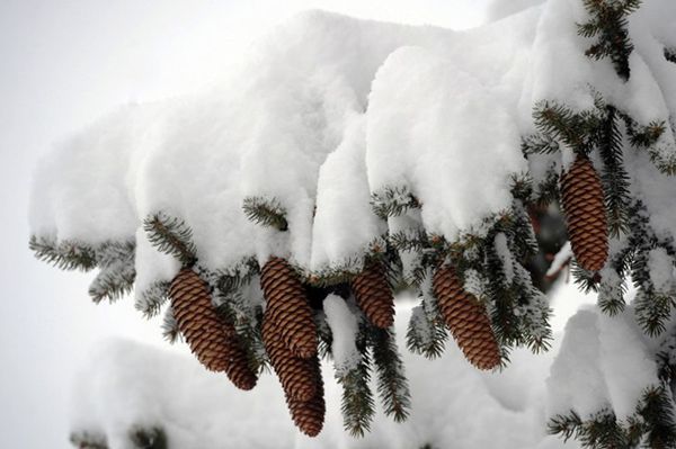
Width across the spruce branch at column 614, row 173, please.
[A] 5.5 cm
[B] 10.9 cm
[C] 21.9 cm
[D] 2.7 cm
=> D
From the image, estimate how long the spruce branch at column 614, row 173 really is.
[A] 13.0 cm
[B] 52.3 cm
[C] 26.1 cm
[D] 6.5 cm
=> A
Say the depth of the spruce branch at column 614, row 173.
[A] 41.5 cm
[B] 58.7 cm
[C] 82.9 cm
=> C
